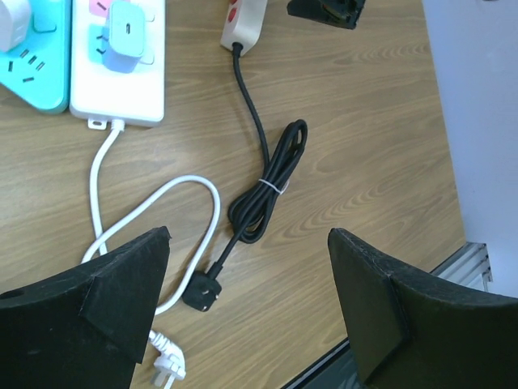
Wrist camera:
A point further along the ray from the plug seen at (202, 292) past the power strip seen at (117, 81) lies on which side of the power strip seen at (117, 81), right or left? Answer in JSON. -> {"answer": "left"}
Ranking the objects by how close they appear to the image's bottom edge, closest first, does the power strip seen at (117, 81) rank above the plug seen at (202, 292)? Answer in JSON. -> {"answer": "no"}
